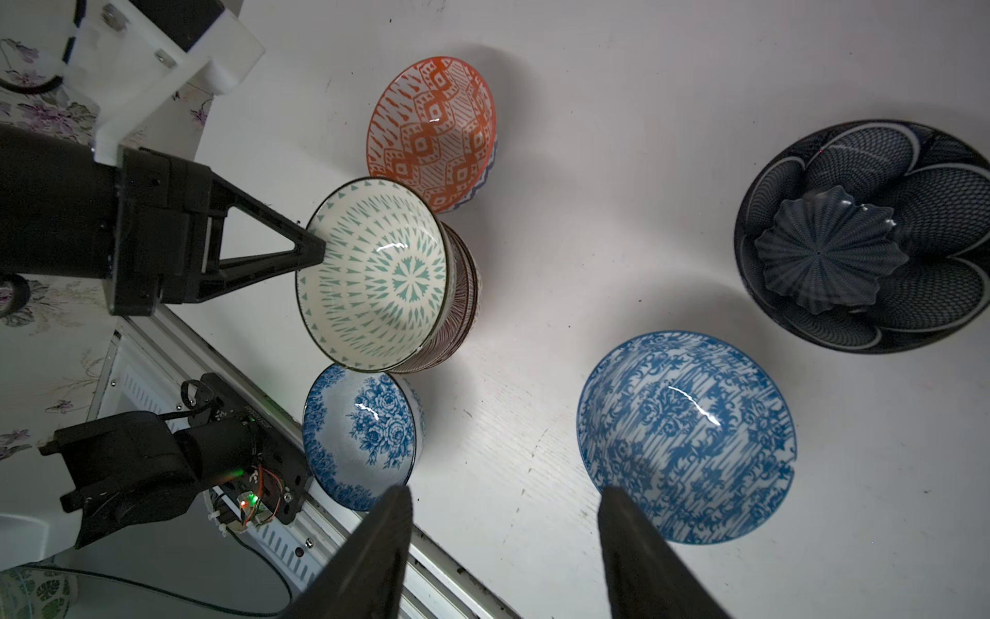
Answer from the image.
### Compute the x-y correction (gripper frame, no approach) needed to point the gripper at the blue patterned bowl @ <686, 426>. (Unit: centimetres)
Right 13.2cm / down 9.2cm.

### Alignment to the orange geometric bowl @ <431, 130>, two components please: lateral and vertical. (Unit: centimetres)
Left 6.3cm / up 8.2cm.

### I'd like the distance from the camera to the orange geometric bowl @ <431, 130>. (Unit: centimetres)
31.7cm.

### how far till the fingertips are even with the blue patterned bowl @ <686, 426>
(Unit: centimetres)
12.3cm.

